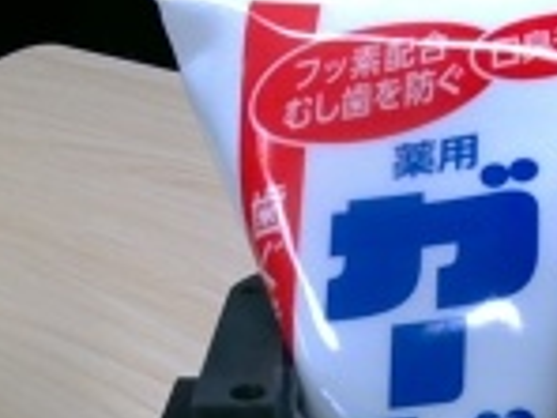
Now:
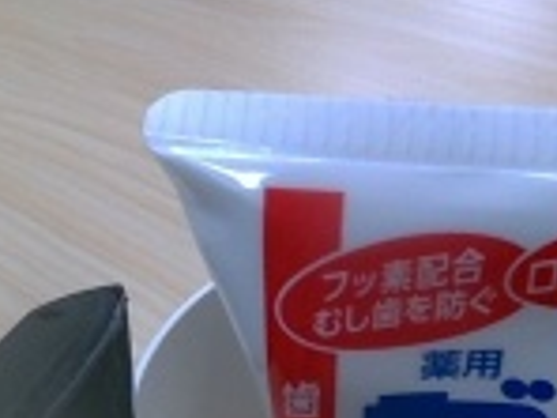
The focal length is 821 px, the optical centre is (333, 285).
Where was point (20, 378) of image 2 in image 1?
on the gripper
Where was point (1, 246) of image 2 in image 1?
out of view
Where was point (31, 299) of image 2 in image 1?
out of view
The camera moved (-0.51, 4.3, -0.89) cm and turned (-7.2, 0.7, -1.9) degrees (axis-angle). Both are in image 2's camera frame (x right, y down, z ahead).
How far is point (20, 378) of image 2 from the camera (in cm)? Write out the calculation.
Match in image 1: it moves with the camera, so can't triangulate
Depth ≈ 7.6 cm
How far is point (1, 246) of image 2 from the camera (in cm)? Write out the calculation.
Match in image 1: out of view, so can't triangulate
Depth ≈ 30.4 cm
